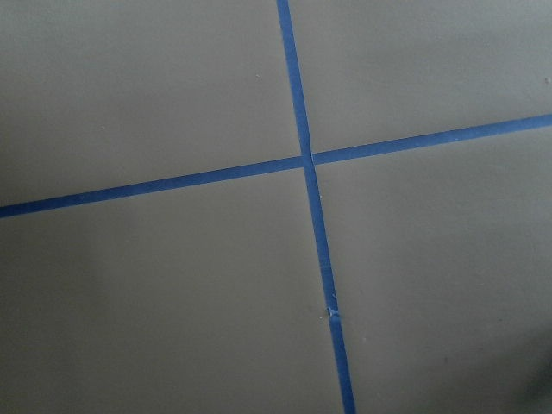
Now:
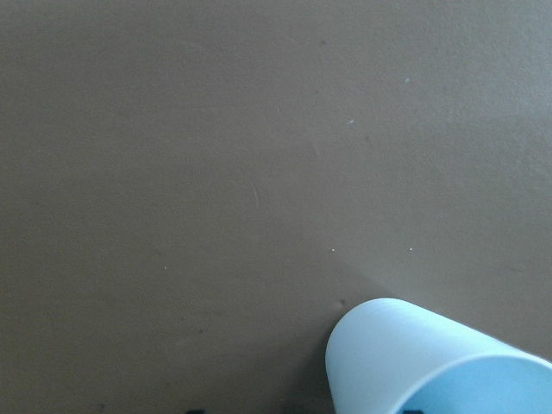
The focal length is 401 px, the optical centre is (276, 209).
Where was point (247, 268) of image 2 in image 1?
[529, 284]
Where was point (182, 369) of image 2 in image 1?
[493, 340]
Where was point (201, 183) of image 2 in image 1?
[502, 237]
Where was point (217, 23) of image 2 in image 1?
[509, 153]
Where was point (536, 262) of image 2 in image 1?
out of view
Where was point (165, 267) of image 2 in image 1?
[483, 283]
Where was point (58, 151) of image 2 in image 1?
[429, 223]
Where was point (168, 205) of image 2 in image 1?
[485, 250]
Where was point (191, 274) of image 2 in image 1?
[497, 287]
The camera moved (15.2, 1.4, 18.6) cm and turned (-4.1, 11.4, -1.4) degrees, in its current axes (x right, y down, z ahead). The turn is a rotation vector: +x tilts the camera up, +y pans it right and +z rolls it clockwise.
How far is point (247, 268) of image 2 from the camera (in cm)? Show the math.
Match in image 1: (529, 284)
Lens distortion: small
Corrected for the turn = (529, 284) rotated by (4.1, -11.4, 1.4) degrees = (425, 254)
Shift in x = 425 - 247 = 178 px
Pixels from centre = 425 - 276 = 149 px
Depth = (focal length × move right - pixels from centre × move ahead) / shift = (401 × 15.2 - 149 × 18.6) / 178 = (6095.2 - 2771.4) / 178 = 3323.8 / 178 = 18.7 cm
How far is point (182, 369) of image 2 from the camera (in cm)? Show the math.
Match in image 1: (493, 340)
Lens distortion: small
Corrected for the turn = (493, 340) rotated by (4.1, -11.4, 1.4) degrees = (393, 304)
Shift in x = 393 - 182 = 211 px
Pixels from centre = 393 - 276 = 117 px
Depth = (focal length × move right - pixels from centre × move ahead) / shift = (401 × 15.2 - 117 × 18.6) / 211 = (6095.2 - 2176.2) / 211 = 3919 / 211 = 18.6 cm
